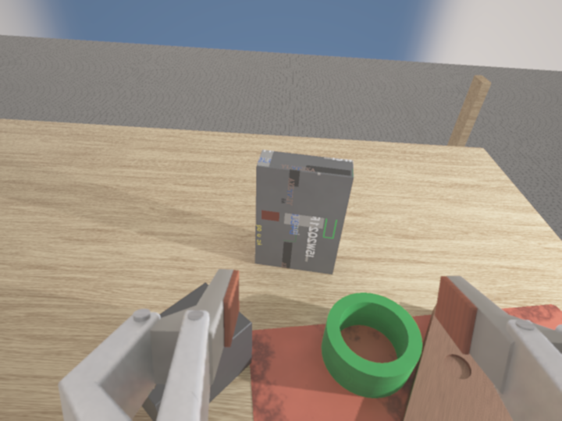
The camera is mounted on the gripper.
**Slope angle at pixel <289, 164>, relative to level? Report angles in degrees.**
0 degrees.

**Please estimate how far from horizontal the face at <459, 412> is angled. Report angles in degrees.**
0 degrees.

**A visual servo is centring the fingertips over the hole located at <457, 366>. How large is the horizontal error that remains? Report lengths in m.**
0.221 metres.

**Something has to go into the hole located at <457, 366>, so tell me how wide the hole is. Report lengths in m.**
0.029 metres.

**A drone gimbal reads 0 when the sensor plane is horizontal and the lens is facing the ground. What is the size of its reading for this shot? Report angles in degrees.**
51 degrees.

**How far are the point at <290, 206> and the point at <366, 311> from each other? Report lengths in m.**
0.159 metres.

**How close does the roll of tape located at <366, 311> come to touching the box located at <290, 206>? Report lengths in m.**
0.071 metres.

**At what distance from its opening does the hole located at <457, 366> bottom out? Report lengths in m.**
0.005 metres.

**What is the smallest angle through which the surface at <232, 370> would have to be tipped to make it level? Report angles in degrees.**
90 degrees.

